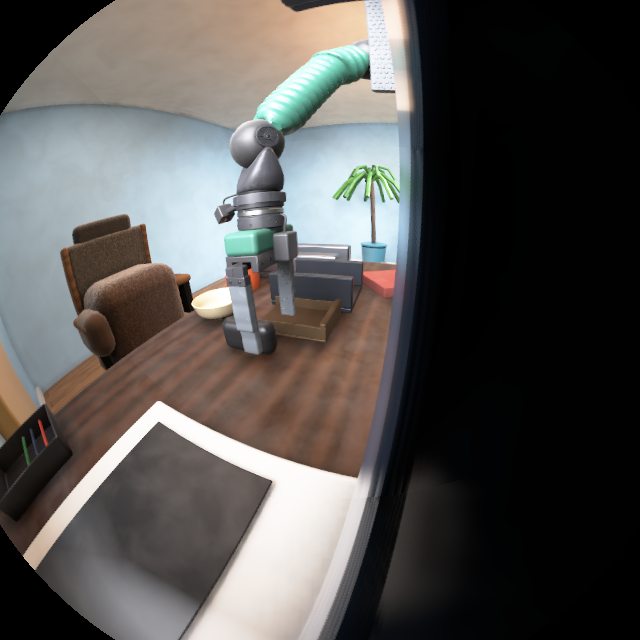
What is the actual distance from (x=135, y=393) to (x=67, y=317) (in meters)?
2.36

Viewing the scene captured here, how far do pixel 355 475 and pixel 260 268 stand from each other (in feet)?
0.80

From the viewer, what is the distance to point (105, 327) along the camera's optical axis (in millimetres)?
563

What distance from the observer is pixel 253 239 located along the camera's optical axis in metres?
0.23

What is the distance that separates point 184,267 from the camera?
2.77 meters

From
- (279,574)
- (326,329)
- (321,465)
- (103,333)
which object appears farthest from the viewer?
(103,333)

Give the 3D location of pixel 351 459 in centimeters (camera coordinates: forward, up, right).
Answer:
(20.5, -14.4, 3.2)

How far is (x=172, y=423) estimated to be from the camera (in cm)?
21.4

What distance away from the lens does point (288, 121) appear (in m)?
0.21

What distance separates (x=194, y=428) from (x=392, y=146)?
4360 mm

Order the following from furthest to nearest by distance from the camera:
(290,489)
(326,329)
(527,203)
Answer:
(326,329) > (290,489) > (527,203)

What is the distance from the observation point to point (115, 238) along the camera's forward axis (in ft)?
2.42

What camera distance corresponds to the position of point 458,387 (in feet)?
0.18

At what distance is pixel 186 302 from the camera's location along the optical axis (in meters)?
1.00

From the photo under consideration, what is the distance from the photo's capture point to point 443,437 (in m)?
0.06

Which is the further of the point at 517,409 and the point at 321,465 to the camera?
the point at 321,465

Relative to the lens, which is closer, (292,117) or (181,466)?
(181,466)

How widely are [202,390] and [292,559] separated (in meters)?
0.26

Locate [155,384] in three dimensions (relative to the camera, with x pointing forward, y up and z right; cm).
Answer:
(29.4, -10.4, -26.6)

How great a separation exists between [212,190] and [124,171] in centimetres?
156.8

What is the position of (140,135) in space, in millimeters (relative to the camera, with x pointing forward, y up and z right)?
(1447, 2164, -2106)

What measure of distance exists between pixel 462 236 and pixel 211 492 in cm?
24.3

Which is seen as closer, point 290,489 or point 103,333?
point 290,489
